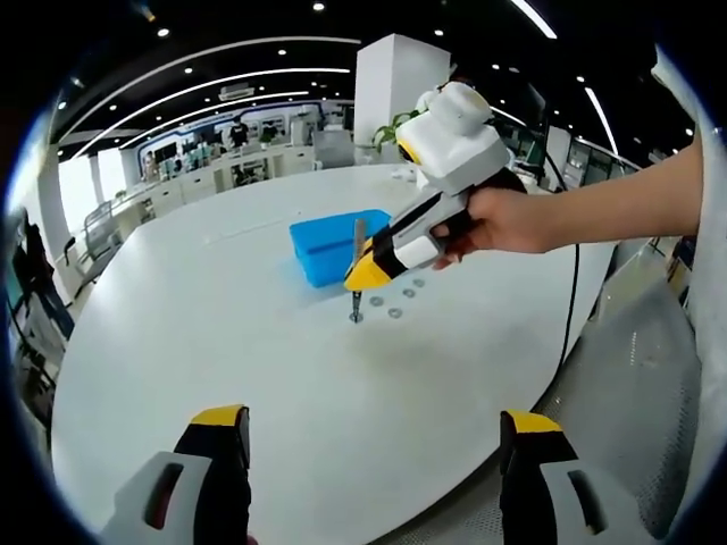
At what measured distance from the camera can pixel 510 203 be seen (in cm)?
16.1

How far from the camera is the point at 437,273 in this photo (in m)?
0.369

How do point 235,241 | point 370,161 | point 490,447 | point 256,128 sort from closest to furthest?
point 490,447 < point 235,241 < point 370,161 < point 256,128

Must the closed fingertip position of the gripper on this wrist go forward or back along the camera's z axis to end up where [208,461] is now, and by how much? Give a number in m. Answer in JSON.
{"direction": "back", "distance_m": 0.066}

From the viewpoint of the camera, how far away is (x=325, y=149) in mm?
2201

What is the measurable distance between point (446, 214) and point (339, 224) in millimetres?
269

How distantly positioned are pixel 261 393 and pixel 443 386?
17.9 cm

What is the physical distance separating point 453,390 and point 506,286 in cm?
21.8

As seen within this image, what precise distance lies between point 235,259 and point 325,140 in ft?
7.899

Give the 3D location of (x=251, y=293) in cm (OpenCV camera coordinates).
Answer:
(-18.3, -0.1, 31.5)

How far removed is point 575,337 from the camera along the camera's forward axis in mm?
262

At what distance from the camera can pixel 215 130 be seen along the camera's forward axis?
3.043 metres

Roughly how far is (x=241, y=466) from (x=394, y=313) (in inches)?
9.76

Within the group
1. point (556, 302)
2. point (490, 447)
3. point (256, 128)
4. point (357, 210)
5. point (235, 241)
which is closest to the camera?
point (490, 447)

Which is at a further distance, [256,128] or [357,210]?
[256,128]

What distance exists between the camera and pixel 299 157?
2.169 m

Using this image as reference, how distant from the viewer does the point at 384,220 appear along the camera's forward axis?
421mm

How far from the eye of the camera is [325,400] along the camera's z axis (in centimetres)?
20.3

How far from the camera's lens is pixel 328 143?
2.197 meters

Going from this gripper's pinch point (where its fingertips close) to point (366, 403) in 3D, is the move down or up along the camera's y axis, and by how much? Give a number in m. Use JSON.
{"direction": "down", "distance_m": 0.041}

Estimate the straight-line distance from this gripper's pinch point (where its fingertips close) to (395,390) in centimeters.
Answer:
10.5

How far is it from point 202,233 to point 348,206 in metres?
0.399

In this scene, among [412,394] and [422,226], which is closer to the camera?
[422,226]

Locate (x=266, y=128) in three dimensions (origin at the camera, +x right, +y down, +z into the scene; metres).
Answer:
(-2.298, -3.413, 3.693)

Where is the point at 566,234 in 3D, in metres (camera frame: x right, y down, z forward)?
(0.162, -0.051, 0.155)

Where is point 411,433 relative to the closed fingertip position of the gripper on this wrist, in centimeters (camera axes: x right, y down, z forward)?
(2.6, 6.1, 6.5)

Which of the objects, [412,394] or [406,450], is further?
[412,394]
